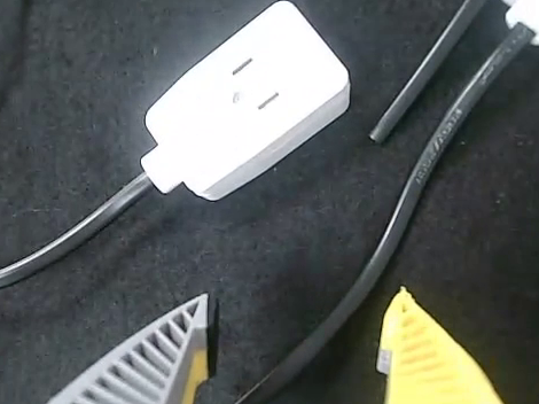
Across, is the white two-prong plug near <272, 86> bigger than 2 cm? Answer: Yep.
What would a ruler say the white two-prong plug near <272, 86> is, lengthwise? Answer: 5.6 cm.
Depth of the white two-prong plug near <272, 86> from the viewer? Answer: 13.1 cm.
